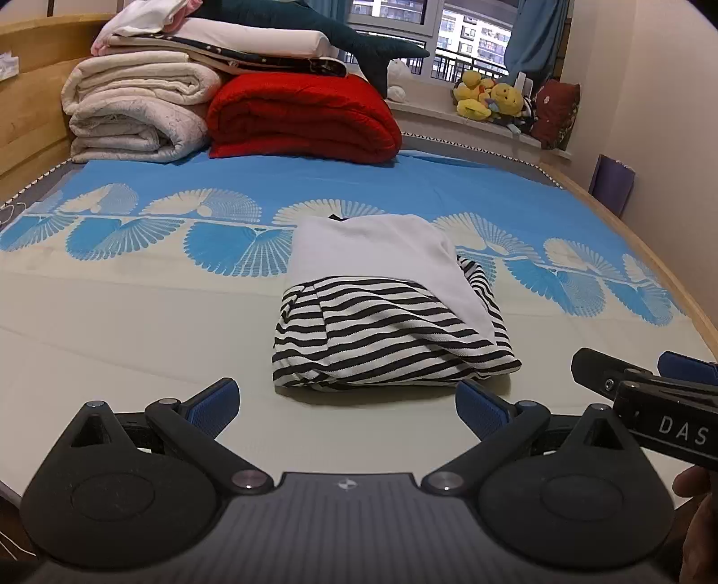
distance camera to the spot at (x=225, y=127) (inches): 32.2
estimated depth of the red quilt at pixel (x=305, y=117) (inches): 32.1
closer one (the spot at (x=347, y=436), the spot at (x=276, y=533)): spot at (x=276, y=533)
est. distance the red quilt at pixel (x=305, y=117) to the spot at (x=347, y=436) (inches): 32.5
